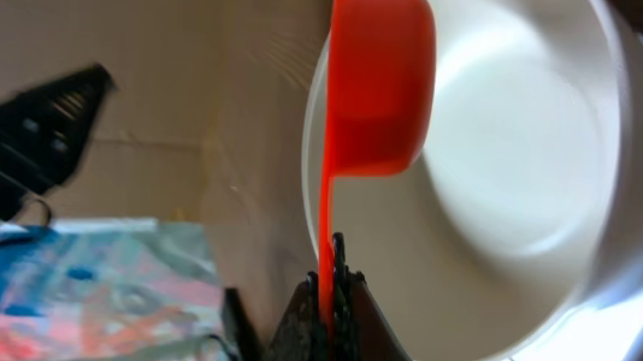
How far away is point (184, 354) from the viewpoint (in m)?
1.19

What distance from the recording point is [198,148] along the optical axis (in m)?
0.94

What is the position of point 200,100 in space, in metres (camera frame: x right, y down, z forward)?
(-0.277, -0.184, 0.890)

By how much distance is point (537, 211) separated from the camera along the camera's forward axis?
0.17 meters

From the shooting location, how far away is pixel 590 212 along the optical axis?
15.0 centimetres

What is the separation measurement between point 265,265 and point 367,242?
385mm

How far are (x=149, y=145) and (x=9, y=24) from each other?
0.33 m

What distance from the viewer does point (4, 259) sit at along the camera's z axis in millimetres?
884

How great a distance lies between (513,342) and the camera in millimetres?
111

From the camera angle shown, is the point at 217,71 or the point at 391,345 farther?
the point at 217,71

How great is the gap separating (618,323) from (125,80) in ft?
2.90

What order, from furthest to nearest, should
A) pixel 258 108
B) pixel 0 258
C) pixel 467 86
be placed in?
1. pixel 0 258
2. pixel 258 108
3. pixel 467 86

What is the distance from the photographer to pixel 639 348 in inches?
6.14

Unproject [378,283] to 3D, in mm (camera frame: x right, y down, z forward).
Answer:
(29, 51, 197)

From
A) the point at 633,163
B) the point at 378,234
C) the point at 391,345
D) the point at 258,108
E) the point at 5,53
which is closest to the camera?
the point at 391,345

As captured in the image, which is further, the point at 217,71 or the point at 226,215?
the point at 217,71

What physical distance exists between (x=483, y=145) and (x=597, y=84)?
6.3cm

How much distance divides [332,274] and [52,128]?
0.894 ft

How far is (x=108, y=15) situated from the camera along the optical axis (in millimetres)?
747

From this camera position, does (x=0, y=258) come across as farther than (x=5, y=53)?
Yes

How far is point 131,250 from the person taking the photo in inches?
39.05

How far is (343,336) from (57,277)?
3.657 ft

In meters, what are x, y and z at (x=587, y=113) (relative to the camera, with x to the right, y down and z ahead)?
(0.104, -0.026, 0.151)
